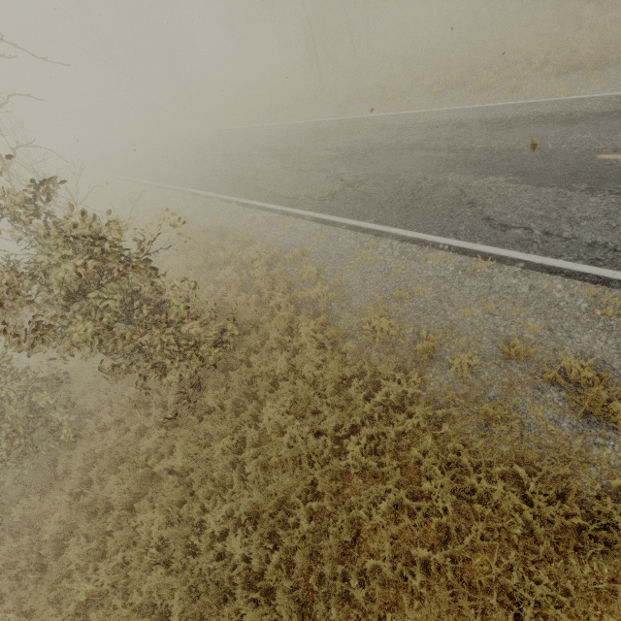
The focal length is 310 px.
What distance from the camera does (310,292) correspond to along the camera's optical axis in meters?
7.82

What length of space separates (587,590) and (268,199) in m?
13.1

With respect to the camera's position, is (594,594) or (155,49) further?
(155,49)

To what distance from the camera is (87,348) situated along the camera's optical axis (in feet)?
18.2

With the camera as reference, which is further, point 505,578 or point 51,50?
point 51,50

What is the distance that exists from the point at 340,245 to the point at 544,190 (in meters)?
5.18

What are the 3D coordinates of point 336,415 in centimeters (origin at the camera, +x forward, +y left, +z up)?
(582, -48, -197)

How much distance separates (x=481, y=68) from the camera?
13664 mm

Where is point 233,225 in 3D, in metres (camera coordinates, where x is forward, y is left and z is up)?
(12.70, 3.16, 3.47)

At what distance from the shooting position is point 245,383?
23.2 ft

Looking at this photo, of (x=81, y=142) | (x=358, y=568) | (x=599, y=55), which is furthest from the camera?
(x=81, y=142)

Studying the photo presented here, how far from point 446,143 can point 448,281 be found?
621 centimetres

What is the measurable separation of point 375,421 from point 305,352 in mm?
2153

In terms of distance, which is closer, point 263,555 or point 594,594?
point 594,594

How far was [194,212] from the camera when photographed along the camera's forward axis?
49.9 feet

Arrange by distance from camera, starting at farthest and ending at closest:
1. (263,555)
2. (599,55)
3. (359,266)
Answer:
(599,55), (359,266), (263,555)

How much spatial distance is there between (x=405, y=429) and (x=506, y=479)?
158 centimetres

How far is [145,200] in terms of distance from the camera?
19.8 meters

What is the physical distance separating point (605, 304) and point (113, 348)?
865cm

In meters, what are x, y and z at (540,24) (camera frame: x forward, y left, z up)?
(14.53, -10.78, 13.37)

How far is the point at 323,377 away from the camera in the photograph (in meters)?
6.33
